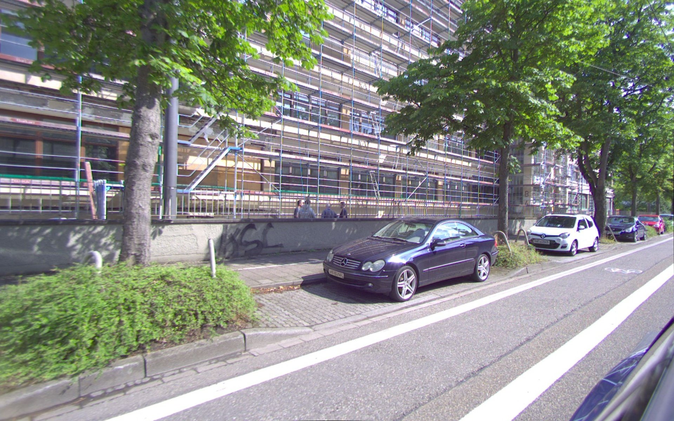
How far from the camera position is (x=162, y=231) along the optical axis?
7.90m

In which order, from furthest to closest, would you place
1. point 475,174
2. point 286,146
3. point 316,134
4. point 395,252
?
point 475,174 > point 316,134 > point 286,146 > point 395,252

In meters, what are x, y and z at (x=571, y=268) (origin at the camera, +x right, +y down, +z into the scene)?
(6.66, 1.65, 9.69)

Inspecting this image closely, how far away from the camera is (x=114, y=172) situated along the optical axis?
1521 centimetres

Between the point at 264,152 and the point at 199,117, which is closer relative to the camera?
the point at 199,117

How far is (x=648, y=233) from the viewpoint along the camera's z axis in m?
22.6

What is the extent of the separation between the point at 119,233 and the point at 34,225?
4.53 feet

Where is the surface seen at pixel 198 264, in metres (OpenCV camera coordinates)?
(-3.08, 1.28, 8.02)

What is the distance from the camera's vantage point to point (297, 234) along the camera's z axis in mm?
10304

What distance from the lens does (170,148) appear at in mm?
16669

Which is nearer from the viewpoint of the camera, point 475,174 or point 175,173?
point 175,173

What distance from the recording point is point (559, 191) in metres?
41.6

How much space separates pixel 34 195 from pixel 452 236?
8578mm

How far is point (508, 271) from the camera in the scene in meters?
8.71

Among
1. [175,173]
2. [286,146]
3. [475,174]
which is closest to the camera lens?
[175,173]

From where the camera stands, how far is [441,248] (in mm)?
6775

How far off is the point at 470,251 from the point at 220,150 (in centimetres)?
1330

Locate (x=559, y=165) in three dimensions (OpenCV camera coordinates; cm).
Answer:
(2712, -470, 4163)

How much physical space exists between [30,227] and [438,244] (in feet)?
24.9

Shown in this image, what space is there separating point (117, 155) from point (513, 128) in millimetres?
15610

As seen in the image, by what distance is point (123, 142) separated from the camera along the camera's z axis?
15.4m

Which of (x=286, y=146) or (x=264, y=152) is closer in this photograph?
(x=264, y=152)

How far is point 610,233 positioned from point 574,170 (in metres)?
24.6
